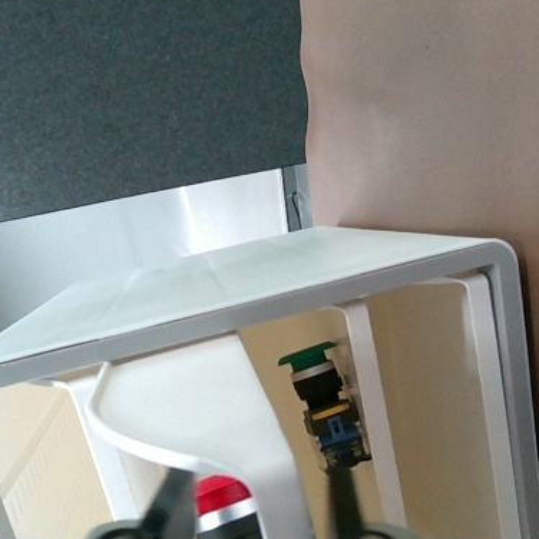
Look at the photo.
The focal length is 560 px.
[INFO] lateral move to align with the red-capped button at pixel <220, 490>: left: 0.016 m
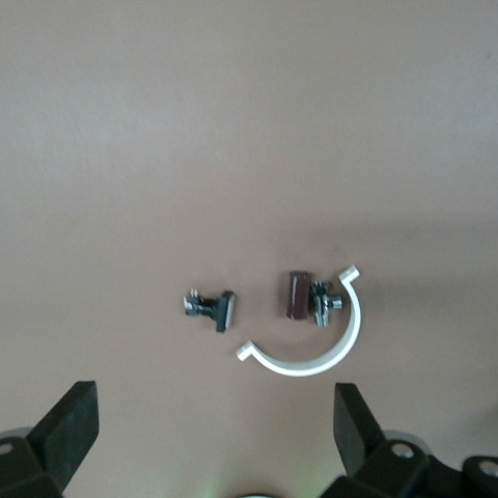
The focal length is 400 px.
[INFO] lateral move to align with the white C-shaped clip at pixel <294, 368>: right: 0.083 m
